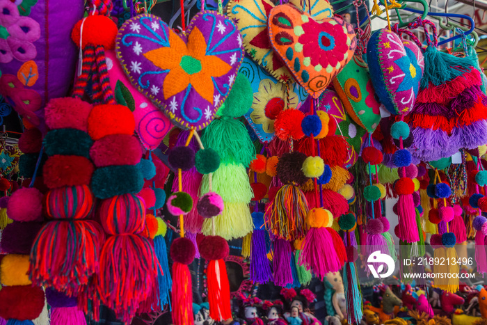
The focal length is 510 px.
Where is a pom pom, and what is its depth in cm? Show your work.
Pixel: (116, 181)
Endpoints: (91, 185), (142, 177)
Apparent size = √((142 - 91)² + (185 - 177)²) = 52 px
Actual size ≈ 5.7 cm
Distance from the camera = focal length · actual size / apparent size = 510 · 5.7 / 52 = 55.9 cm
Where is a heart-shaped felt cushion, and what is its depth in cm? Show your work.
Pixel: (181, 64)
Endpoints: (116, 40), (233, 82)
Apparent size = √((233 - 116)² + (82 - 40)²) = 124 px
Actual size ≈ 16.2 cm
Distance from the camera = focal length · actual size / apparent size = 510 · 16.2 / 124 = 66.6 cm
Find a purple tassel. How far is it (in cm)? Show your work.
Pixel: (259, 259)
Endpoints: (257, 229), (261, 283)
Apparent size = √((261 - 257)² + (283 - 229)²) = 54 px
Actual size ≈ 9.4 cm
Distance from the camera = focal length · actual size / apparent size = 510 · 9.4 / 54 = 88.8 cm
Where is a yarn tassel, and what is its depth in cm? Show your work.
Pixel: (165, 271)
Endpoints: (160, 235), (163, 308)
Apparent size = √((163 - 160)² + (308 - 235)²) = 73 px
Actual size ≈ 10.6 cm
Distance from the camera = focal length · actual size / apparent size = 510 · 10.6 / 73 = 74.1 cm
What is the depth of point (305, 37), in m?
0.748
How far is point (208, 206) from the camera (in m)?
0.669
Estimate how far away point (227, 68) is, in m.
0.694
